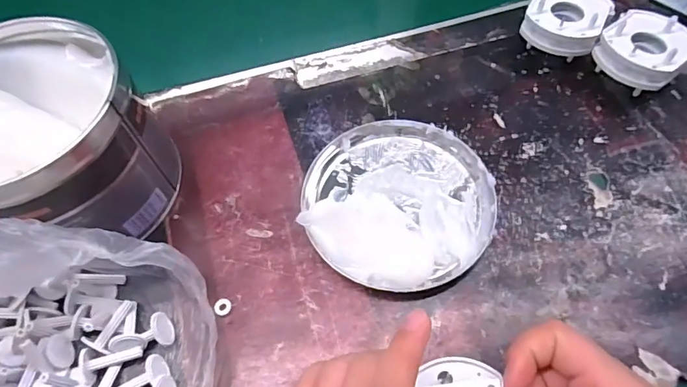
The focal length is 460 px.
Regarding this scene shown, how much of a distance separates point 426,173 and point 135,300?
0.705 ft

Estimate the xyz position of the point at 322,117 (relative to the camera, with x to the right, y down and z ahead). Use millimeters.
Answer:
(-17, -61, 368)

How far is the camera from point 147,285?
30.7 centimetres

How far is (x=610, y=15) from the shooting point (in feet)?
1.201

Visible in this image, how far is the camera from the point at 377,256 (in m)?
0.289

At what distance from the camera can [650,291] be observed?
0.284 meters

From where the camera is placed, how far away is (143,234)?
0.316 meters

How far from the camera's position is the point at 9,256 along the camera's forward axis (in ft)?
0.727

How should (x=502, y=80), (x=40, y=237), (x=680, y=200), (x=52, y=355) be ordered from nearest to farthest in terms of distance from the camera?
(x=40, y=237), (x=52, y=355), (x=680, y=200), (x=502, y=80)

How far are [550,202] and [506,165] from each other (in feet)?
0.130

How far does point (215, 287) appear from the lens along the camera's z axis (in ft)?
0.980

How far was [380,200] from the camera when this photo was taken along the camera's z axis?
30.9 centimetres

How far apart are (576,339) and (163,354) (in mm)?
229

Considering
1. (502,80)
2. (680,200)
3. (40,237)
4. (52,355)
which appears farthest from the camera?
(502,80)

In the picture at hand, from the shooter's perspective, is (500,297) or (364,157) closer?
(500,297)

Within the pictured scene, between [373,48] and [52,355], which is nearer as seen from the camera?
[52,355]

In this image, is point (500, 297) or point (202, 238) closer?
point (500, 297)

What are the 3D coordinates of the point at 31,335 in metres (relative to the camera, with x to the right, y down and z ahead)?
(-0.182, 0.083, 0.269)

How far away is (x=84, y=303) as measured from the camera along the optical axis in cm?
28.7

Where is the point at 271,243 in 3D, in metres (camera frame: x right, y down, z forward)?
(-0.049, 0.034, 0.314)

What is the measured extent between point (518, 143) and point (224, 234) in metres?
0.225

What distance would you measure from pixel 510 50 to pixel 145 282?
1.113ft

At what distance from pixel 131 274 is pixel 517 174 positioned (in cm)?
27.7
